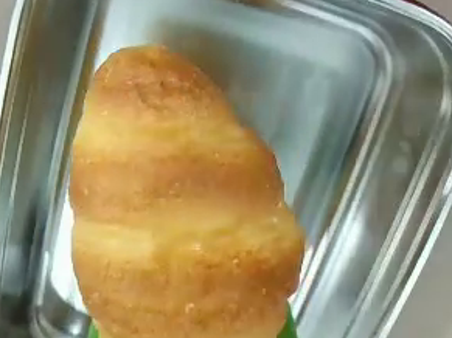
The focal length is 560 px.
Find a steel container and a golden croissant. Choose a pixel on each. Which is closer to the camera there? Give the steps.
Steel container: pixel (404, 152), depth ~ 17.6 cm
Golden croissant: pixel (182, 245), depth ~ 10.3 cm
Depths: 10.3 < 17.6
Closer to the camera: golden croissant
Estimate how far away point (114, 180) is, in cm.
10.4
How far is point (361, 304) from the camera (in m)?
0.176
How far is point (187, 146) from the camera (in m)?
0.105
